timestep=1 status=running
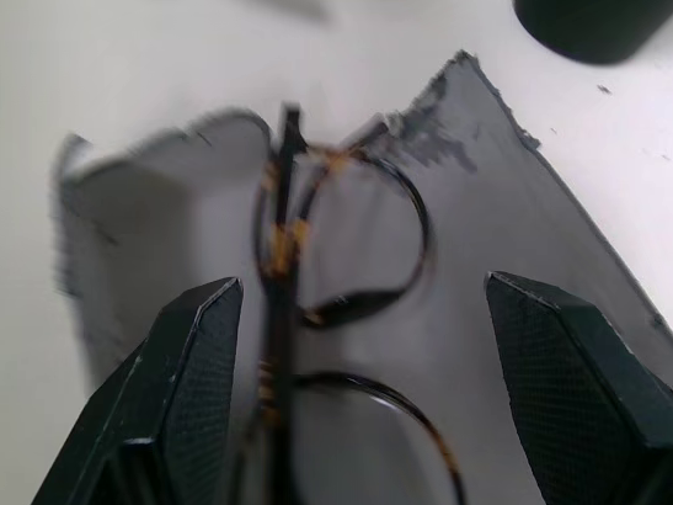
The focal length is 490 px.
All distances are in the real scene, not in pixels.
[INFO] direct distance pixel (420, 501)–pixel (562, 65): 0.174 m
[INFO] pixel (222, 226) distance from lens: 0.134 m
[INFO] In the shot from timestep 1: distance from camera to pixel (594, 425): 0.066 m
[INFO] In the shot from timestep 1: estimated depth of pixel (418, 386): 0.126 m
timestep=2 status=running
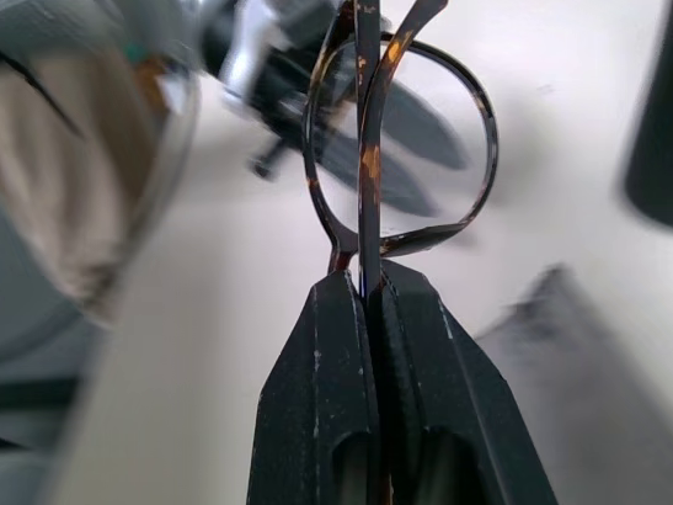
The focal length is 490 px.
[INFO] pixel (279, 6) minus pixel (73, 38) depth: -0.048 m
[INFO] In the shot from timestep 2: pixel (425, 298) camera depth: 0.076 m
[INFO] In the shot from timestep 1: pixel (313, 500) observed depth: 0.108 m
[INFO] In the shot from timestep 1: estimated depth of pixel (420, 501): 0.112 m
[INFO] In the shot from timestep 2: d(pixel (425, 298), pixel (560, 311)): 0.170 m
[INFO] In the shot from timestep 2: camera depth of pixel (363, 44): 0.096 m
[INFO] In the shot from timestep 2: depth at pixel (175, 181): 0.447 m
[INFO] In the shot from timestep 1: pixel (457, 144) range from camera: 0.162 m
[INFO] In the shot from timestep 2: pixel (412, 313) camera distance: 0.072 m
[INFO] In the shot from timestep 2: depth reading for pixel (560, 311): 0.221 m
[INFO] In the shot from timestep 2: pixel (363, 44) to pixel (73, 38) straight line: 0.212 m
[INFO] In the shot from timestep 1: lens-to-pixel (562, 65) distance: 0.198 m
